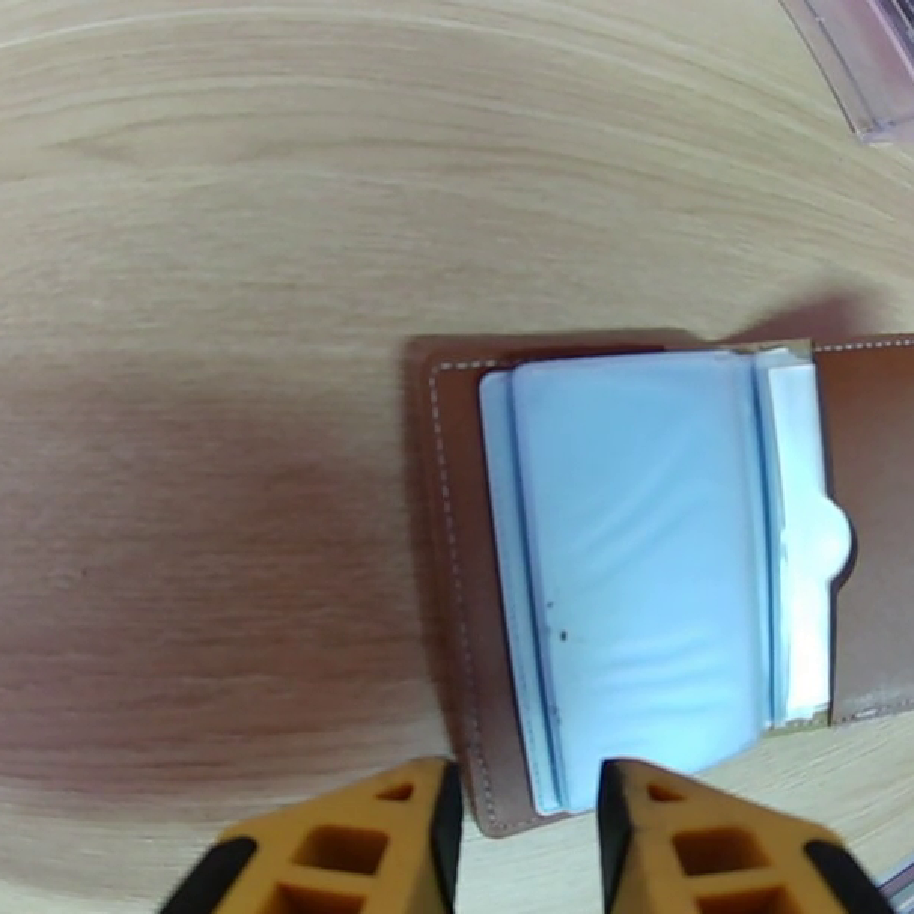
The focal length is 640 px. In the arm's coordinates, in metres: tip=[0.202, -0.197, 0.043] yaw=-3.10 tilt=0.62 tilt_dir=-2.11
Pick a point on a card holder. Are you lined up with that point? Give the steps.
Card holder: pixel (908, 402)
Where the gripper would land if it went straight down: (472, 718)
Gap right in the picture: about 0.110 m
Gap up in the picture: about 0.068 m
Picture right, in the arm's axes = (cos(yaw), sin(yaw)) = (cos(-3.10), sin(-3.10)) = (-0.999, -0.042)
Picture up, in the arm's axes = (-sin(yaw), cos(yaw)) = (0.042, -0.999)
Move = gap right * picture right + gap up * picture up = 0.110 * (-0.999, -0.042) + 0.068 * (0.042, -0.999) = (-0.107, -0.073) m
Goal = tip + move = (0.202, -0.197) + (-0.107, -0.073) = (0.095, -0.270) m
Distance to move = sqrt((-0.107)^2 + (-0.073)^2) = 0.130 m
Lined up (within 0.02 m)? 0.130 >= 0.02, so no
